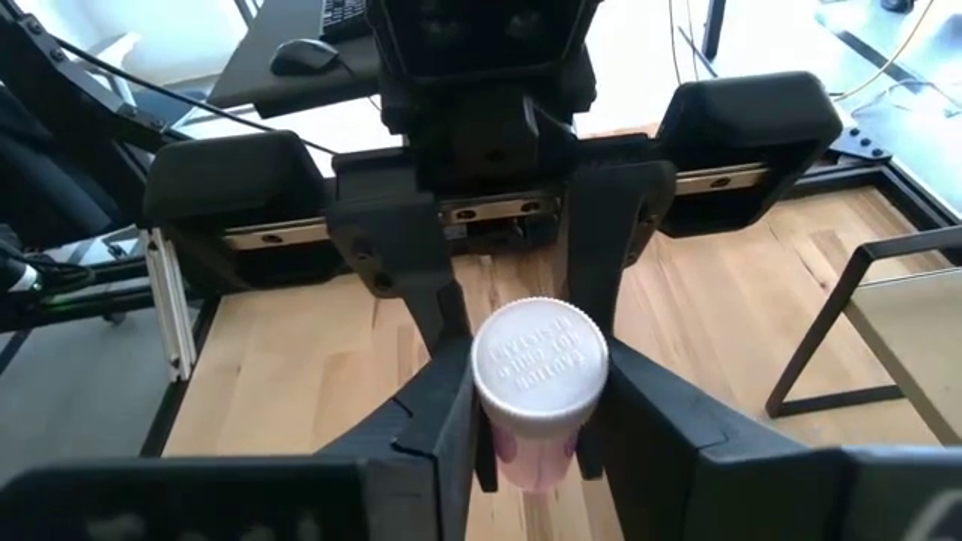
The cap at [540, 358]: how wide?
I'd estimate 2.5 centimetres.
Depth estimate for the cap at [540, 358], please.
It's 9.0 centimetres away.
